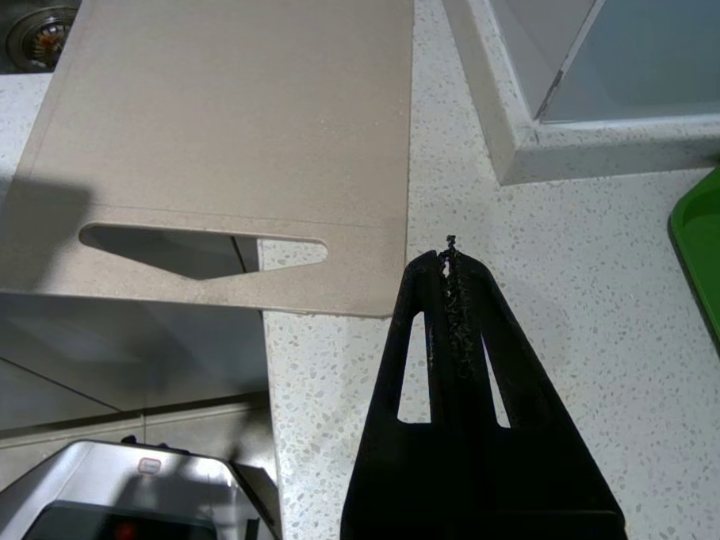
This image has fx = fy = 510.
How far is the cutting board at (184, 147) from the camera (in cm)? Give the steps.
True size: about 25.0 cm
Edges: (28, 139), (407, 159)
Size in pixels = sqrt((407 - 28)^2 + (159 - 139)^2) = 380 px
Distance from the camera = focal length * true size / size in pixels = 510 * 25.0 / 380 = 33.6 cm
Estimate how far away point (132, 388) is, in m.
0.829
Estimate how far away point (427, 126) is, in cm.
36.8
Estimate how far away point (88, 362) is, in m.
0.675
